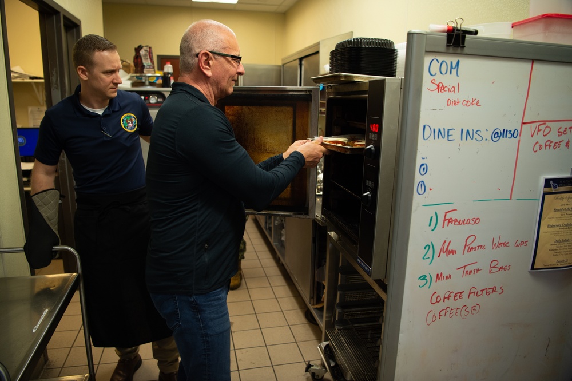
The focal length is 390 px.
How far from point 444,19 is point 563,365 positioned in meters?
1.78

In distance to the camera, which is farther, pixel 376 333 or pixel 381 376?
pixel 376 333

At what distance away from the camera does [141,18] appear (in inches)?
225

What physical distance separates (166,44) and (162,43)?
0.19 ft

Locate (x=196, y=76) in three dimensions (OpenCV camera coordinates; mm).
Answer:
(-307, -391, 1352)

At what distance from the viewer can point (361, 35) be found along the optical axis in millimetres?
3266

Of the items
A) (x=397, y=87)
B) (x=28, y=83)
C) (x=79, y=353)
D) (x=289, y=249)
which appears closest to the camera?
(x=397, y=87)

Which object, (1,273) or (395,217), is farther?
(1,273)

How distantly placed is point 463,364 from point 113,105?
1.90m

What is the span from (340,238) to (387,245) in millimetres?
449

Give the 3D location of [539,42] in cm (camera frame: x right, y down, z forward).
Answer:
(80, -47, 124)

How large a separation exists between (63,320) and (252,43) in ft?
15.4

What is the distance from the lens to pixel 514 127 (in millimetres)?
1286

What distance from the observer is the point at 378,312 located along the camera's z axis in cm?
213

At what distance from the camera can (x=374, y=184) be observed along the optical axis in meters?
1.35

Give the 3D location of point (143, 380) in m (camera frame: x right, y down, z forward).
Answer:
(-0.80, 1.06, 2.20)

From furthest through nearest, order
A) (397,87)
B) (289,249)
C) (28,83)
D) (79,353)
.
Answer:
1. (28,83)
2. (289,249)
3. (79,353)
4. (397,87)

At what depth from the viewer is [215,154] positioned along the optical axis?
1.21m

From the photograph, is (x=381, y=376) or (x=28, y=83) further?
(x=28, y=83)

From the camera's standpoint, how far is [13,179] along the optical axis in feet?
6.72

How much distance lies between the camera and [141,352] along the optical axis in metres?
2.46

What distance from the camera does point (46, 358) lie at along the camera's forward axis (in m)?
2.30

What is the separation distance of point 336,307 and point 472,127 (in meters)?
1.19
